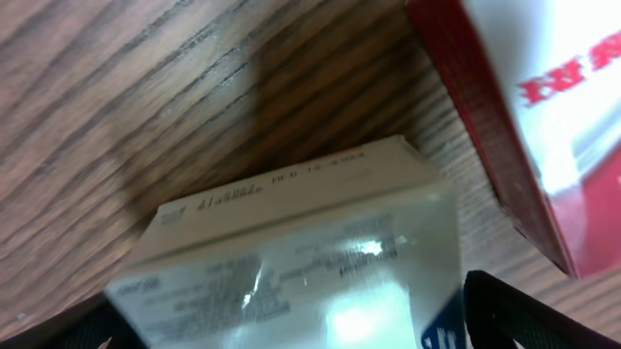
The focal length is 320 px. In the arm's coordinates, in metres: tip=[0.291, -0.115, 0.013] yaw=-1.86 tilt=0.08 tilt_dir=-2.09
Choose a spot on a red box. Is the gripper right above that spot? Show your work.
Red box: at (525, 53)
Where the gripper would land: (307, 288)
Gap right in the picture ≈ 0.040 m
Gap up in the picture ≈ 0.067 m
Picture right, in the arm's axes = (cos(yaw), sin(yaw)) = (cos(-1.86), sin(-1.86)) = (-0.285, -0.958)
Picture up, in the arm's axes = (-sin(yaw), cos(yaw)) = (0.958, -0.285)
Move = gap right × picture right + gap up × picture up = 0.040 × (-0.285, -0.958) + 0.067 × (0.958, -0.285) = (0.053, -0.057) m
New position = tip + move = (0.291, -0.115) + (0.053, -0.057) = (0.344, -0.172) m
Distance to move = √(0.053² + (-0.057)²) = 0.078 m
Lined up (within 0.02 m)? 0.078 ≥ 0.02, so no
